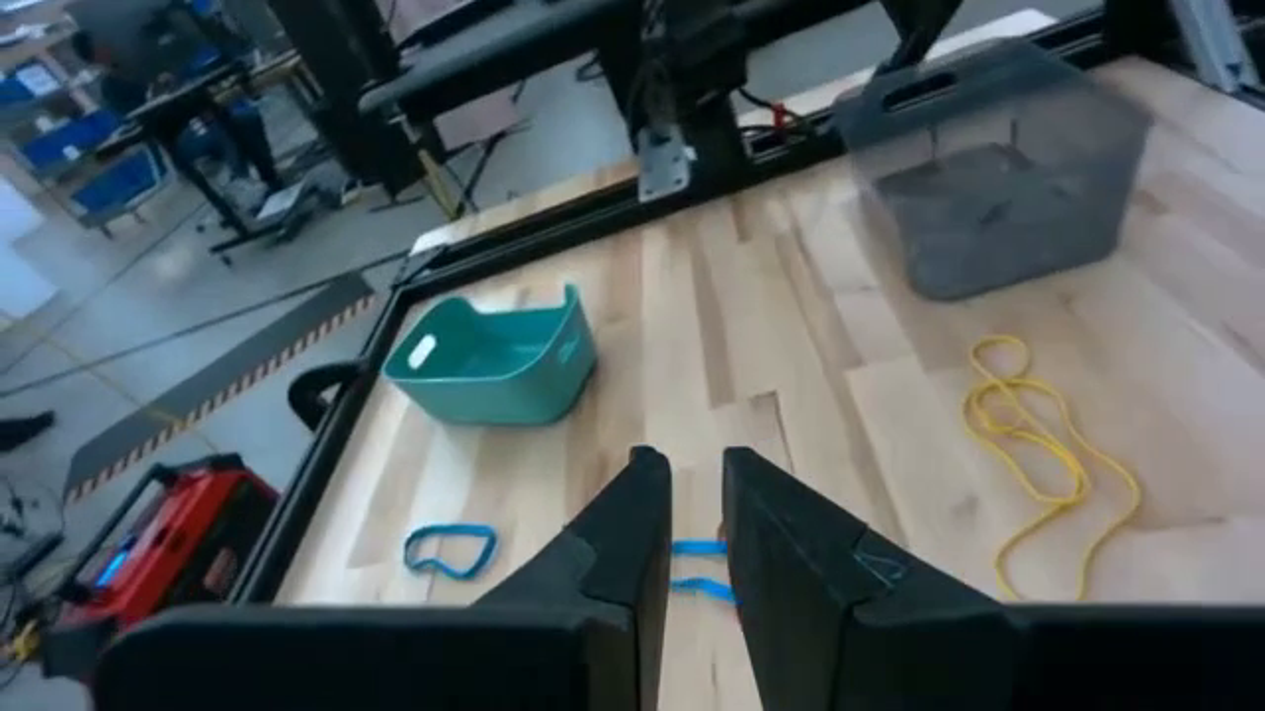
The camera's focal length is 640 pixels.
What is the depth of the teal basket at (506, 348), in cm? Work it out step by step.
Physical size ≈ 16.4 cm
Opposite edges: (384, 372), (594, 350)
Apparent size = √((594 - 384)² + (372 - 350)²) = 211 px
Depth = focal length × physical size / apparent size = 640 × 16.4 / 211 = 49.7 cm
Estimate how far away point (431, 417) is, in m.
0.525
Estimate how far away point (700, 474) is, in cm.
37.9
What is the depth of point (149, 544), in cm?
139.6
